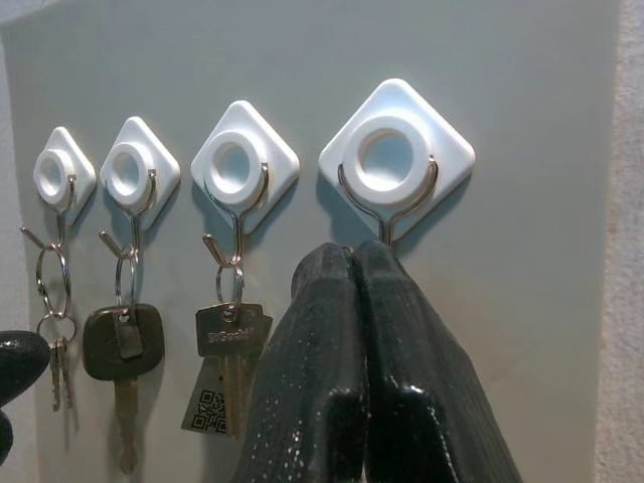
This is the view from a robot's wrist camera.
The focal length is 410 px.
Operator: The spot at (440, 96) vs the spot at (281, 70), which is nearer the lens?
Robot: spot at (440, 96)
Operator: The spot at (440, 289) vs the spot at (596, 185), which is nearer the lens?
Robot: spot at (596, 185)
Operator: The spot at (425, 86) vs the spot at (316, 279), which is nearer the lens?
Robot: spot at (316, 279)
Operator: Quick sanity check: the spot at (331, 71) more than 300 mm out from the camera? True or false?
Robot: False
